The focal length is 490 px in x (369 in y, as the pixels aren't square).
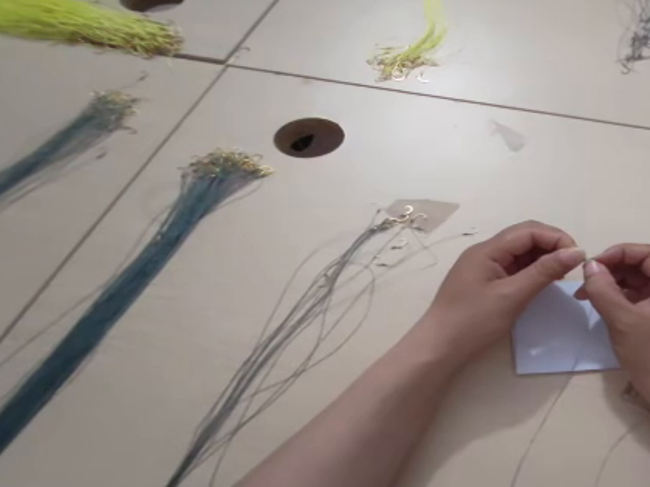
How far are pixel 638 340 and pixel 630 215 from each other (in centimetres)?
15.2

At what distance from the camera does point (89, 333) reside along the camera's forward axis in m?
0.412

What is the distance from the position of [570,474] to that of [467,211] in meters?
0.245

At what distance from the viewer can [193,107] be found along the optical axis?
49.6 centimetres

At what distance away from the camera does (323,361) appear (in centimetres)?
35.2

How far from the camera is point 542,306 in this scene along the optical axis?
0.308 metres

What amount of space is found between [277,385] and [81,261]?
0.181 meters

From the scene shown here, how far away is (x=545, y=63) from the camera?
0.424 meters

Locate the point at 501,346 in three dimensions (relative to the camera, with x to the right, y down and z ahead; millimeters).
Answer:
(106, 90, 305)

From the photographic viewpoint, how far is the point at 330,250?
38.7cm

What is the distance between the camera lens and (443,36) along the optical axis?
46.9 centimetres

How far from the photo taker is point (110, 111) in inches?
20.11

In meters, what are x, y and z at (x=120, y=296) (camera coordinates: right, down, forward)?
(-0.118, 0.047, 0.419)

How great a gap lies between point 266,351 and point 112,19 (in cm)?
41.9

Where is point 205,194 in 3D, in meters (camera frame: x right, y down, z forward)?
(-0.076, -0.048, 0.442)

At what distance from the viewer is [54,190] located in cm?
48.5
